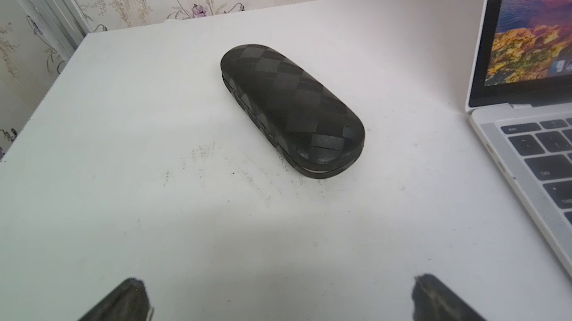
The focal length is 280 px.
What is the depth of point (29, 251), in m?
0.202
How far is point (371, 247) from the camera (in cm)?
17.4
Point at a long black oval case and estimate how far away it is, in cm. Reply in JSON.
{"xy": [314, 130], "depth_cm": 19.3}
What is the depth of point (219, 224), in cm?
19.6
